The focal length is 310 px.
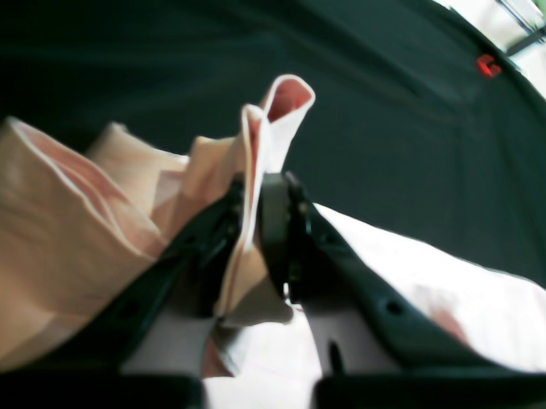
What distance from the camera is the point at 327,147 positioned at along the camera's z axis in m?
0.286

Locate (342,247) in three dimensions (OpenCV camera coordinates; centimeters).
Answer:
(1.8, 1.1, 8.2)

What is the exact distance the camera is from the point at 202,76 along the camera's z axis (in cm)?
24.6

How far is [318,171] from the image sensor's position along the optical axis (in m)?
0.271

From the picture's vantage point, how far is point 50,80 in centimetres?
19.1

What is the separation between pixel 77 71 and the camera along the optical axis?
0.200 m

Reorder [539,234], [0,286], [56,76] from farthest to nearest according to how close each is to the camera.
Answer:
[539,234], [56,76], [0,286]

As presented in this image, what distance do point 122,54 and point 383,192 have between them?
9.72 inches

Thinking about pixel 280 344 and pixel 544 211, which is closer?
pixel 280 344

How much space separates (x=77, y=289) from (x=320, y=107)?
0.246 m

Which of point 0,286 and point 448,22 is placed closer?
point 0,286

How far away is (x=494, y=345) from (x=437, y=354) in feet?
1.055

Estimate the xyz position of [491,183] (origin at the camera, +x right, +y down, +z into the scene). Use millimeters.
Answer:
(268, -26, 386)

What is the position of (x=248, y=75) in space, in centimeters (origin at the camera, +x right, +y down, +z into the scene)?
(-2.1, -11.2, 26.9)

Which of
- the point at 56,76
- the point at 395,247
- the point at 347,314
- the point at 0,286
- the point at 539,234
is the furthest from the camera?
the point at 539,234

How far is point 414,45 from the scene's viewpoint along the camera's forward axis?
40.3 cm

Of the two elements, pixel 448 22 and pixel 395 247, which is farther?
pixel 448 22

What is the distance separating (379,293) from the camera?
6.6 cm

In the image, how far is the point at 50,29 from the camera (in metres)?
0.200

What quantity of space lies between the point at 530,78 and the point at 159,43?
1.992 ft

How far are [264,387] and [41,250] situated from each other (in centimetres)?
14.5

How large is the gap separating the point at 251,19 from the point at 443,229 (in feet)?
0.922

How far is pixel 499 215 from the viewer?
37.4 centimetres
